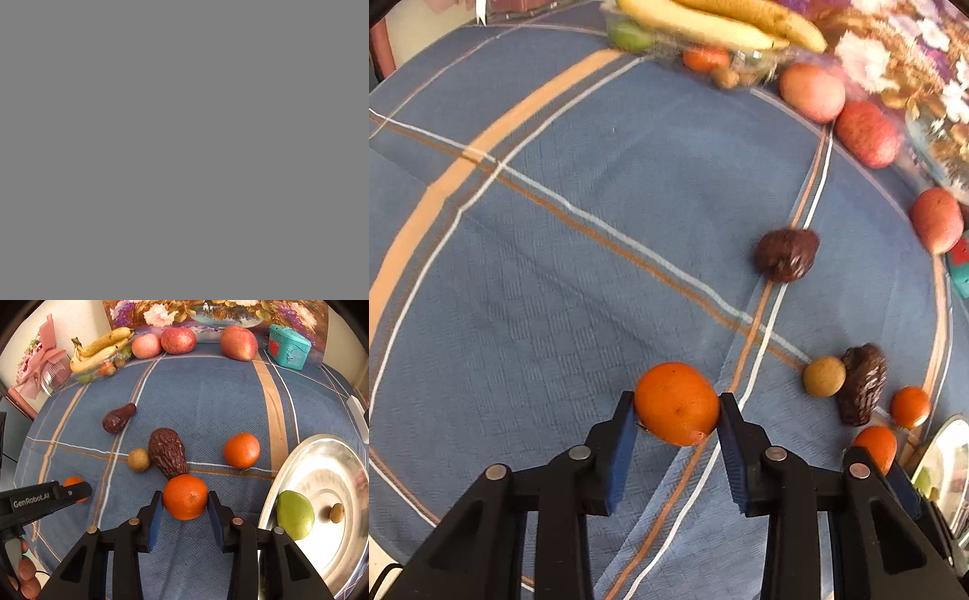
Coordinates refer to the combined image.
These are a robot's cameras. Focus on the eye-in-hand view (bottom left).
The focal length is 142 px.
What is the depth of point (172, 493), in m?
0.109
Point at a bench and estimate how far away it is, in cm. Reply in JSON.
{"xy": [207, 397], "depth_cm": 17.7}
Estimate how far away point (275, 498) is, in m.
0.095
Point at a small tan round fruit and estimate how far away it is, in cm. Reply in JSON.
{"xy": [139, 460], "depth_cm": 14.3}
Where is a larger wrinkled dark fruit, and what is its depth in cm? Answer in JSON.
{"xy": [168, 452], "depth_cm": 13.2}
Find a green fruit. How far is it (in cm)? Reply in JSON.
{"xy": [295, 516], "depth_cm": 8.5}
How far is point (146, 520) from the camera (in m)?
0.080
